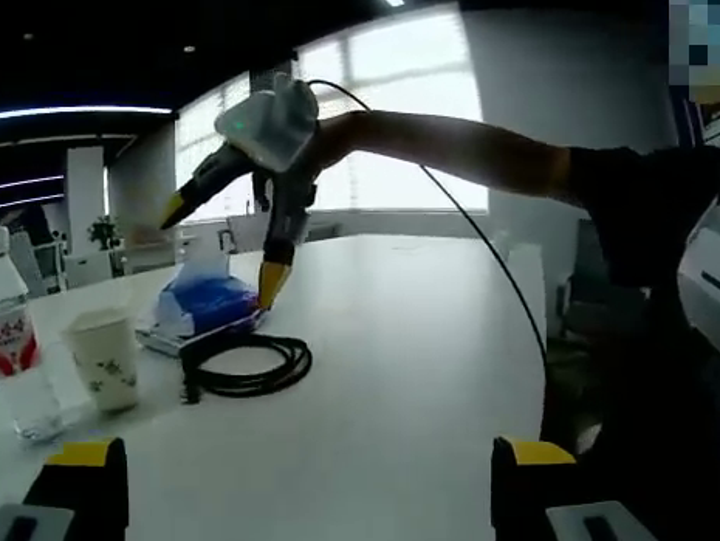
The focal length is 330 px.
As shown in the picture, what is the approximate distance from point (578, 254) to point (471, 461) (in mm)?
1990

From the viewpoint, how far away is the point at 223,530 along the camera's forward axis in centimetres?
12.1

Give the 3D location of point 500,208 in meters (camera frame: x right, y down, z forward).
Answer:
(0.967, -0.424, 2.063)

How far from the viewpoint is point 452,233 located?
2332mm

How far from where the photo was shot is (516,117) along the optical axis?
6.176 ft

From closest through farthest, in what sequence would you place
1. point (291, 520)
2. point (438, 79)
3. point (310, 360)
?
1. point (291, 520)
2. point (310, 360)
3. point (438, 79)

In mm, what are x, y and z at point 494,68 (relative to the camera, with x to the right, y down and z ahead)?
(1011, -1441, 1888)

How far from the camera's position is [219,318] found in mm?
378

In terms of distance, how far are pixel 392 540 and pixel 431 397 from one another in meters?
0.149

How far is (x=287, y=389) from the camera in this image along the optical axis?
28.0 cm

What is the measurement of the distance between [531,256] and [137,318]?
1.195m

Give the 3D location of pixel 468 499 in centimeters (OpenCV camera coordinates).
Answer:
(6.7, 12.9, 14.7)

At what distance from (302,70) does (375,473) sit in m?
3.590

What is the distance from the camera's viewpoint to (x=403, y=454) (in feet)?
0.633

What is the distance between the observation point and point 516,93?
1.842 meters

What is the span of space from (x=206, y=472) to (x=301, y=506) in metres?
0.069

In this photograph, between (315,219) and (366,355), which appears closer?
(366,355)

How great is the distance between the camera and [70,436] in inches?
6.32

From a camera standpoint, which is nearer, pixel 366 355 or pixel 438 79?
pixel 366 355

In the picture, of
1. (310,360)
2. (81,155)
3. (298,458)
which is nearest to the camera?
(298,458)

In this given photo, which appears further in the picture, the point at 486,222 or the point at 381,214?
the point at 381,214

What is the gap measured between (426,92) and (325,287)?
2217 mm

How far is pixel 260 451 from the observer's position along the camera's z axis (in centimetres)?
19.3
